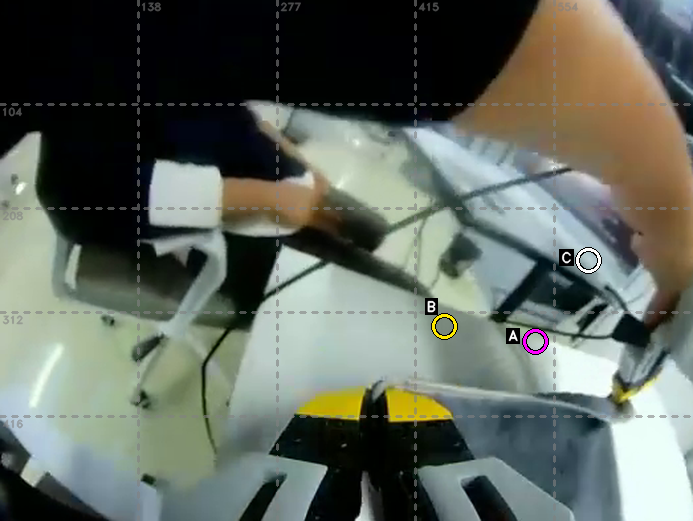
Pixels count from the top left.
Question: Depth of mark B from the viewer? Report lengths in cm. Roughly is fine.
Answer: 25

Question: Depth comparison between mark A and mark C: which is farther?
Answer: mark A

